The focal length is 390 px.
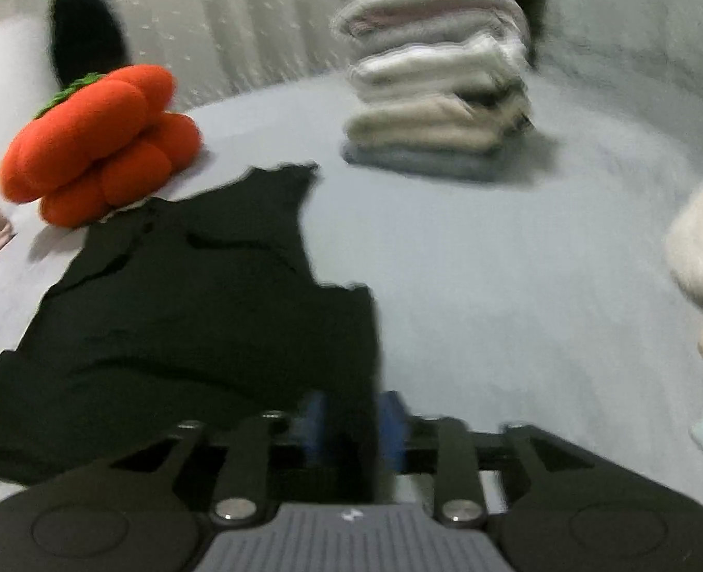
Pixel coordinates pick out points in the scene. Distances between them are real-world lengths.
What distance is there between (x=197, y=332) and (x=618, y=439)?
0.868ft

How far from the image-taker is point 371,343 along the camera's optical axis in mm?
219

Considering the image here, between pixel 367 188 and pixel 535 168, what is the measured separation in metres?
0.185

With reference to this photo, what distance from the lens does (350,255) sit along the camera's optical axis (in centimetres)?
30.4

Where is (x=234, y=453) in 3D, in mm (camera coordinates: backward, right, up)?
(-72, -24, -35)

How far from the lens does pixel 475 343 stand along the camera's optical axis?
0.686 ft

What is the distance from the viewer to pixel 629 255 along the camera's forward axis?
0.773ft

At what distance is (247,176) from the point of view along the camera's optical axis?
1.589 ft

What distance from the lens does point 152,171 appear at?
21.89 inches

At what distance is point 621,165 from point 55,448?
0.589 metres

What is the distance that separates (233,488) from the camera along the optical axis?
5.9cm

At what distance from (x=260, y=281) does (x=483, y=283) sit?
0.164 metres

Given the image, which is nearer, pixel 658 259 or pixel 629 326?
pixel 629 326

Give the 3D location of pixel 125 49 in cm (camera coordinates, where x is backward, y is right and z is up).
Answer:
(-176.8, -140.5, 150.5)

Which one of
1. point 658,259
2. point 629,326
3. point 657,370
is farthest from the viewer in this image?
point 658,259

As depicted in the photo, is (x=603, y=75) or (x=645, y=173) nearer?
(x=645, y=173)

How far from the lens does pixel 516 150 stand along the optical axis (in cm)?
41.4

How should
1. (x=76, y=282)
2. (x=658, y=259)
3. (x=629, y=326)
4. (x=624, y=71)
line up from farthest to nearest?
(x=624, y=71) → (x=76, y=282) → (x=658, y=259) → (x=629, y=326)

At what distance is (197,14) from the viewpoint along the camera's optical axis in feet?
5.746

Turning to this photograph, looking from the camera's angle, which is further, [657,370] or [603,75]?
[603,75]

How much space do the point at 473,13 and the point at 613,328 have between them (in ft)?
2.966

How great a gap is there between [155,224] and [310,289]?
292 mm

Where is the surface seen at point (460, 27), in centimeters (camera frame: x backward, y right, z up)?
(-76.7, 26.7, 64.1)
